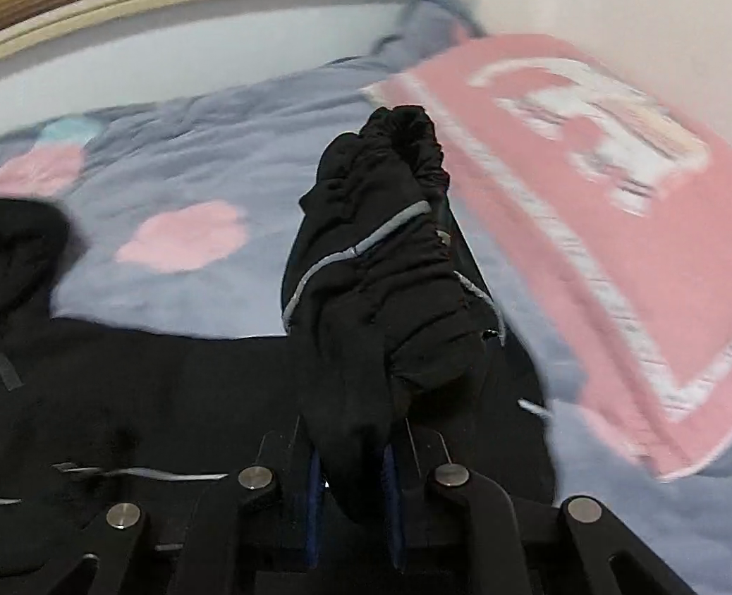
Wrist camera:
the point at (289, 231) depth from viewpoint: 18.8 inches
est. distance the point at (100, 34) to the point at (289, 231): 24.7 inches
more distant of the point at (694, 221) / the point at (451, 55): the point at (451, 55)
